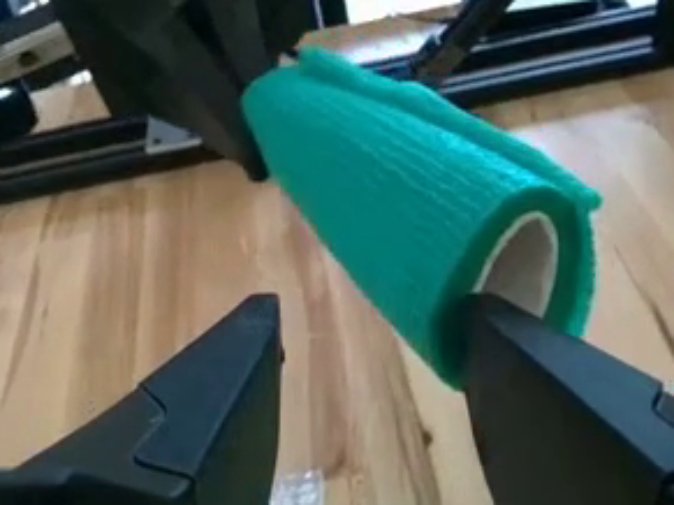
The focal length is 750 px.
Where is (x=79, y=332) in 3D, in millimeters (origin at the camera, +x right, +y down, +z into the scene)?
(-179, 55, 511)

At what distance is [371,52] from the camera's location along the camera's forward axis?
2.278ft

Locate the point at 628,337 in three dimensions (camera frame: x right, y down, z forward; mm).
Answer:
(167, 48, 447)

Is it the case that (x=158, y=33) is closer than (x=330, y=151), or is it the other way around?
(x=330, y=151)

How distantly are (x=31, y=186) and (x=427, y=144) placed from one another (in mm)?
573

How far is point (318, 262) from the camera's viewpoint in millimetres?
527

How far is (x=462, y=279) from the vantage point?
0.110 m

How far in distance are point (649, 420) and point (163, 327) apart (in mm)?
460

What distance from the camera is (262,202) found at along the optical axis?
58.0 cm

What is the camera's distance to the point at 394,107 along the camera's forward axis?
5.64 inches

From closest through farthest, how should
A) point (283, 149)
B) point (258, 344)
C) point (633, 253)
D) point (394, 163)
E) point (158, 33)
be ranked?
point (258, 344) < point (394, 163) < point (283, 149) < point (158, 33) < point (633, 253)

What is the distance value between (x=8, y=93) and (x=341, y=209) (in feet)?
0.526

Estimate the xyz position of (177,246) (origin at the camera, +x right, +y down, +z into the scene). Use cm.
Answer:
(-12.1, -0.5, 55.9)

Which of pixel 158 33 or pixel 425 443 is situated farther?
pixel 425 443

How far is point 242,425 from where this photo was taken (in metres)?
0.075

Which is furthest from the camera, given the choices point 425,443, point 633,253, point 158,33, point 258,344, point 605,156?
point 605,156

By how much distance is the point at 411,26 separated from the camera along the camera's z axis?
71.9 centimetres

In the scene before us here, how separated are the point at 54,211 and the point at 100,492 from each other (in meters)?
0.615

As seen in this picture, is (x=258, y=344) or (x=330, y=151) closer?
(x=258, y=344)

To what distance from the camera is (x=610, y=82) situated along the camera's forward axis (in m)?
0.621

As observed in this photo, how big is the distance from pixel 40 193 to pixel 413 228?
22.75 inches

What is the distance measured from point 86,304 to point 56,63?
323 millimetres

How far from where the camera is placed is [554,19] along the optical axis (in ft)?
2.181
